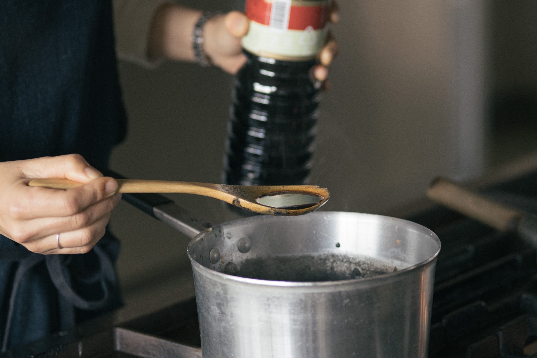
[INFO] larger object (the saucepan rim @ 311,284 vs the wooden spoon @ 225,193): the wooden spoon
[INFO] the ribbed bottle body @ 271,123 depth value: 95.2 cm
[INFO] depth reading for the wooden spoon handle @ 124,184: 65.4 cm
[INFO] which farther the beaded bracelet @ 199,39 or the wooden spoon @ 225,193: the beaded bracelet
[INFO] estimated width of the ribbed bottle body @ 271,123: 10.1 cm
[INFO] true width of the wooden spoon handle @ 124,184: 1.0 cm
